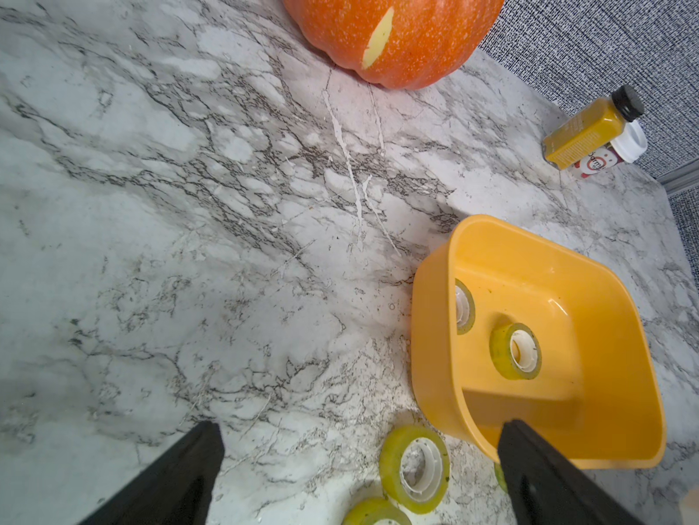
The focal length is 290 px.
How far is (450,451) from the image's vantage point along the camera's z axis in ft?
0.723

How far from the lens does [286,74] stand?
0.864ft

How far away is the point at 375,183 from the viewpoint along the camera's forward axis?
0.270 meters

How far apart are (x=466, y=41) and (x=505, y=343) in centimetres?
24.6

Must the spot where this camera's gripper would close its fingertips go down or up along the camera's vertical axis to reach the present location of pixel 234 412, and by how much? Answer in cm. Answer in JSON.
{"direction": "down", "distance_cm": 3.0}

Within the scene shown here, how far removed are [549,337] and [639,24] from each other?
1.487ft

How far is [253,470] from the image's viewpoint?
167 millimetres

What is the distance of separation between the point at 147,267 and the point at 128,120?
0.096 m

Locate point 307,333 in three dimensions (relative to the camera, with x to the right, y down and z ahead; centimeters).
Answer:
(-2.9, 4.6, 20.3)

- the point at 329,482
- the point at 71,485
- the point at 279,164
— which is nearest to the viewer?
the point at 71,485

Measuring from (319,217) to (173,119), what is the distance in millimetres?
119

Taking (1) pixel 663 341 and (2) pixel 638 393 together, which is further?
(1) pixel 663 341

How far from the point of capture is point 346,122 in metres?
0.277

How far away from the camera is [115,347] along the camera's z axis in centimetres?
15.9

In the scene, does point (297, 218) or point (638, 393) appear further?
point (638, 393)

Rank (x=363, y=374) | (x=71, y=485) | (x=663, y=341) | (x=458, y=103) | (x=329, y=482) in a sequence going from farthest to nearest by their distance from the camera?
(x=663, y=341)
(x=458, y=103)
(x=363, y=374)
(x=329, y=482)
(x=71, y=485)

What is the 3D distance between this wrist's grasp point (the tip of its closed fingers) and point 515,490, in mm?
48

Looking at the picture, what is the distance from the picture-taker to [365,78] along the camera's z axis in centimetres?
27.9

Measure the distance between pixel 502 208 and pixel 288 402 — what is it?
11.88 inches

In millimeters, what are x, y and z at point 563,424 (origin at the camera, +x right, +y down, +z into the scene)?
(206, 145, 275)

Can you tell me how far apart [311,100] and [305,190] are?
3.45 inches

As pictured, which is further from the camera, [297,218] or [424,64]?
[424,64]

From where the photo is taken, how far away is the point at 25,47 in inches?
7.26

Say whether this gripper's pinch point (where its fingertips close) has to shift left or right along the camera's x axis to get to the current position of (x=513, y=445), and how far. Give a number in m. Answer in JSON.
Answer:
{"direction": "right", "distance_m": 0.046}

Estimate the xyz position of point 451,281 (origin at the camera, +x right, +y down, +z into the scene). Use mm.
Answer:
(66, 12, 188)

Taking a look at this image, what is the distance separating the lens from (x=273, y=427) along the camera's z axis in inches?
6.99

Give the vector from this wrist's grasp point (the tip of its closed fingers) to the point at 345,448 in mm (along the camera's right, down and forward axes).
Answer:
(-4, 62, 97)
